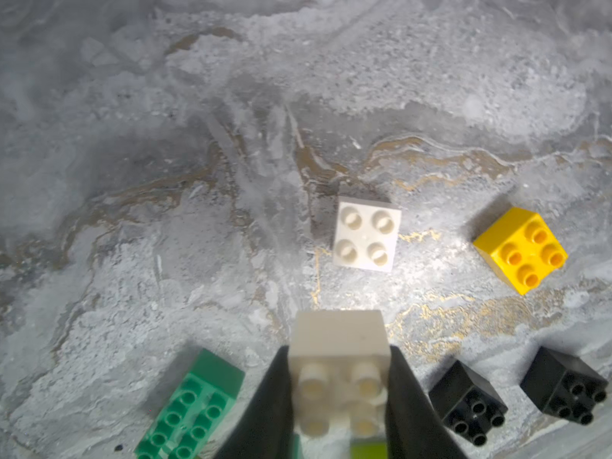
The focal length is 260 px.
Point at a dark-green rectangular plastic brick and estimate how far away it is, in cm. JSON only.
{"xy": [202, 399], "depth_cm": 14.5}
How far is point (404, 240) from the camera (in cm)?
15.1
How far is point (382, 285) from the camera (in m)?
0.157
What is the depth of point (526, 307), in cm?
16.4
